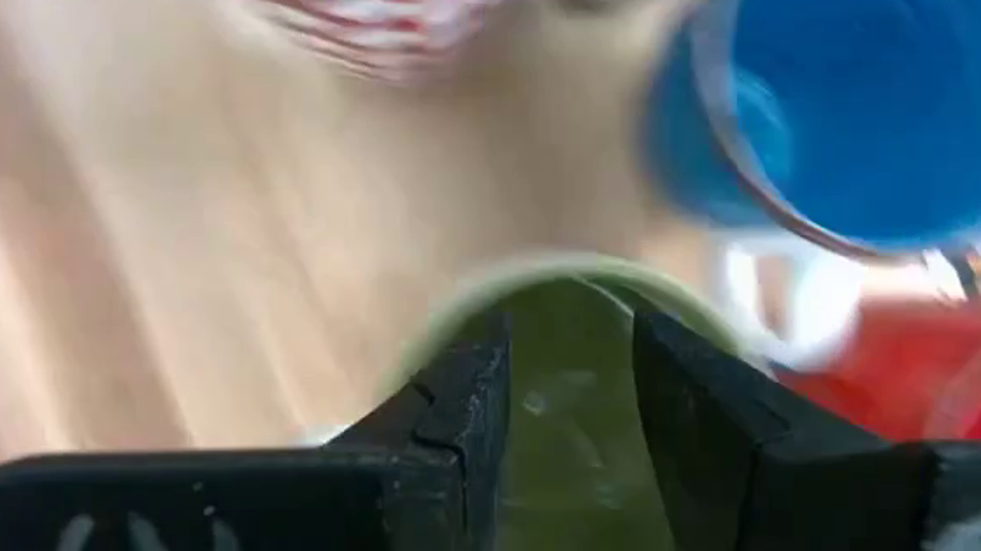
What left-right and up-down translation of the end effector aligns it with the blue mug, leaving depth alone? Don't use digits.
Right by ten centimetres, up by four centimetres.

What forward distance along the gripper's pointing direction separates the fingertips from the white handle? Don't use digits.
Eleven centimetres.

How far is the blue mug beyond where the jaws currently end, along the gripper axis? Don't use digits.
Seven centimetres.

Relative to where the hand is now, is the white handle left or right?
Right.

